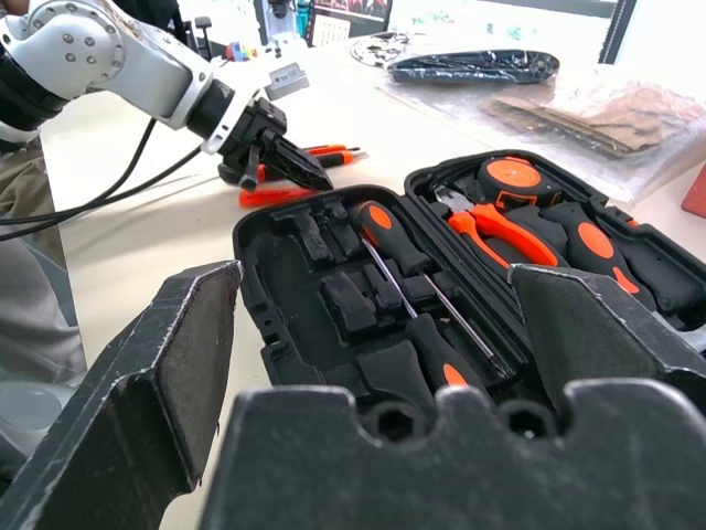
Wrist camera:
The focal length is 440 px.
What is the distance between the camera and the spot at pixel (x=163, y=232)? around 37.8 cm
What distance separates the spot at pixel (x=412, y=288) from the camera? around 28.4 cm
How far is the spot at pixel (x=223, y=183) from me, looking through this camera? around 43.7 cm
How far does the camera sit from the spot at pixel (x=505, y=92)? around 56.1 cm
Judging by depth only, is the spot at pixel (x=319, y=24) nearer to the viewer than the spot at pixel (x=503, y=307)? no
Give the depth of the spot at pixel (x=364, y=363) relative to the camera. around 24.3 cm
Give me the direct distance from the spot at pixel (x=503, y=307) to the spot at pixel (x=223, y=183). around 29.8 cm
